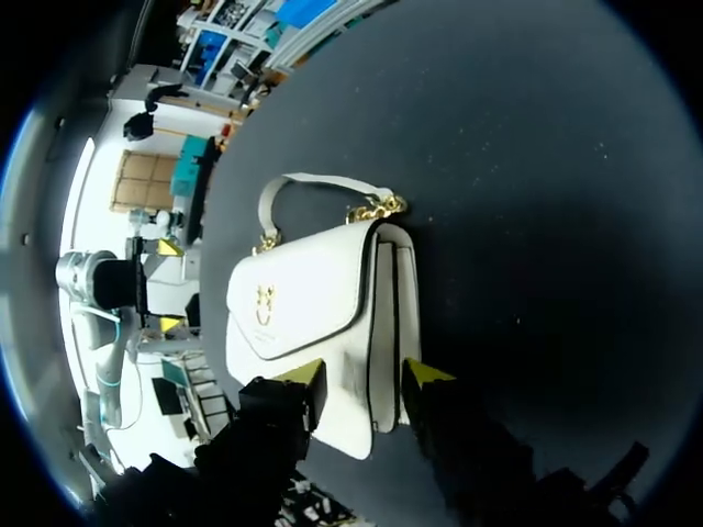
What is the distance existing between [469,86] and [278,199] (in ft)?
0.792

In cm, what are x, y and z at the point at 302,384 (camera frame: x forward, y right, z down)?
(8.0, -2.4, 4.3)

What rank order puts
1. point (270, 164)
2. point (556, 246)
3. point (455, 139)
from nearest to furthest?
point (556, 246) < point (455, 139) < point (270, 164)

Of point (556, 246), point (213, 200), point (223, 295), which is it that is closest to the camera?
point (556, 246)

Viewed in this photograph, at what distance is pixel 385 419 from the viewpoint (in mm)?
118

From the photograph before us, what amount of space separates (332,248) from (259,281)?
8.5 centimetres

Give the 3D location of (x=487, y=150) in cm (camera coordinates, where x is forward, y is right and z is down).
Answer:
(11.2, 7.4, -7.3)

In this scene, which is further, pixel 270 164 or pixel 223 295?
pixel 223 295

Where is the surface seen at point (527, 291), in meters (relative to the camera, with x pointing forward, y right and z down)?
(0.098, 0.084, 0.010)

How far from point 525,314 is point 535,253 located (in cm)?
3.2

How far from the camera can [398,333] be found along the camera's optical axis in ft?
0.403

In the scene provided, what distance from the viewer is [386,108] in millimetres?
163

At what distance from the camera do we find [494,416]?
10.0 cm

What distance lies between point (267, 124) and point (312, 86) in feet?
0.447

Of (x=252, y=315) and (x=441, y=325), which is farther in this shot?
(x=252, y=315)

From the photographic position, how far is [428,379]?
3.34 inches

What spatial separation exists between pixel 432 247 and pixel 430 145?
2.83 inches

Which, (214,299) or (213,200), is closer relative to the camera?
(214,299)

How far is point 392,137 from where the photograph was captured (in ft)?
0.519

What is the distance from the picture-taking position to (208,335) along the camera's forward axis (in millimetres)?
518

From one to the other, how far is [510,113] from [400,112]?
88mm

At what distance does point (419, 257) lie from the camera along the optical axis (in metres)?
0.142

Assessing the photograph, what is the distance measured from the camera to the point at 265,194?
0.266 meters
